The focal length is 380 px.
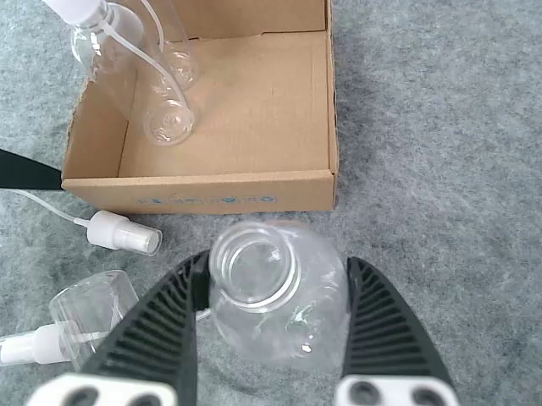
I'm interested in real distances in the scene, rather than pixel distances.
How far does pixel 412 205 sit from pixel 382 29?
0.189 m

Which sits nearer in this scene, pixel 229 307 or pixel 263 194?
pixel 229 307

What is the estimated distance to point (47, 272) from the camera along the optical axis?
12.97 inches

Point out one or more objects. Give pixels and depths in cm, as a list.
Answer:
- uncapped bottle (284, 308): 12.6 cm

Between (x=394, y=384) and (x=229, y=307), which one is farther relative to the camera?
(x=229, y=307)

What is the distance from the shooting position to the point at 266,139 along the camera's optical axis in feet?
1.143

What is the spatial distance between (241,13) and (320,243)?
300 millimetres

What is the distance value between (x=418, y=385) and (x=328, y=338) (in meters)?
0.049

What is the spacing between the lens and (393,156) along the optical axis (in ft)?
1.072

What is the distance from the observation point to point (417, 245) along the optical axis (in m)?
0.296

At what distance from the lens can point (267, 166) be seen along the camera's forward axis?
1.102 feet

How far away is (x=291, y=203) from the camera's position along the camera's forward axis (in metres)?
0.289

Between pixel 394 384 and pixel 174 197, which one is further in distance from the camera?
pixel 174 197

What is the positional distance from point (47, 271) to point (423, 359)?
33.6 cm

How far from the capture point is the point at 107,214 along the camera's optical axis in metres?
0.303

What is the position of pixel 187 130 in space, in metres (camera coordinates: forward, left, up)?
(0.361, 0.086, 0.070)

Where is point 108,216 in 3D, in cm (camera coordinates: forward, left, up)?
(30.1, 13.3, -0.9)

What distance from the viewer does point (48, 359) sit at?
0.840ft
